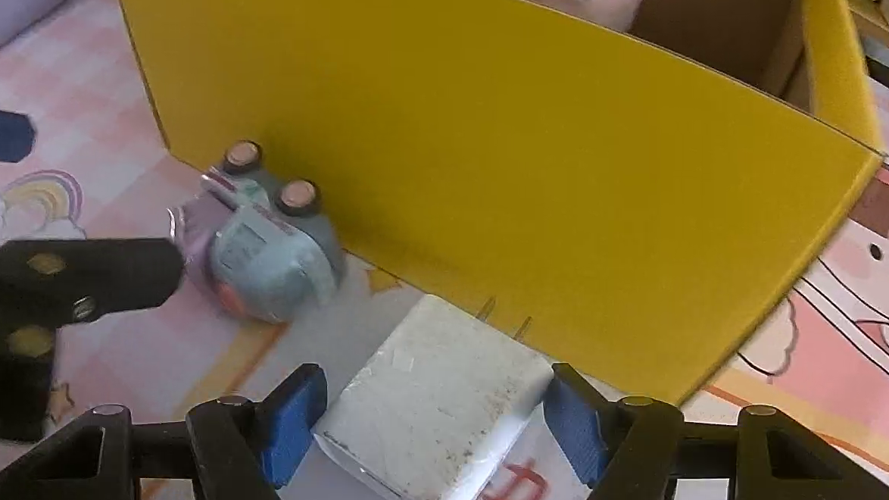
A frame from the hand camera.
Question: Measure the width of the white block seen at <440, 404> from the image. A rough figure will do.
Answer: About 0.04 metres.

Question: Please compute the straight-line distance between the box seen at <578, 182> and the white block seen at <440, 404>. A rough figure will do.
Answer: About 0.06 metres.

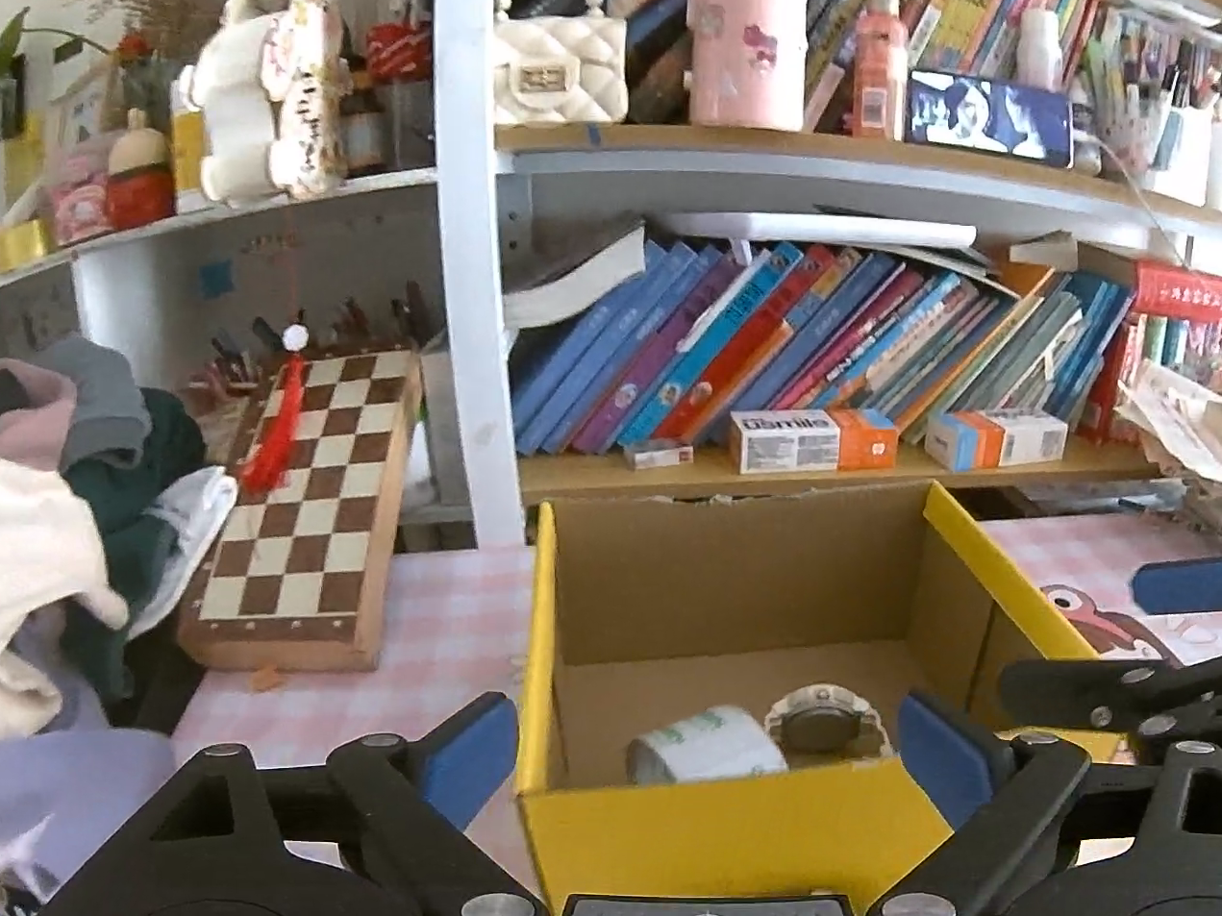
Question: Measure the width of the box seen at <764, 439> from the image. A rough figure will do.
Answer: About 0.05 metres.

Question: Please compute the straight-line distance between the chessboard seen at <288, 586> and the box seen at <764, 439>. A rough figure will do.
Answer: About 0.39 metres.

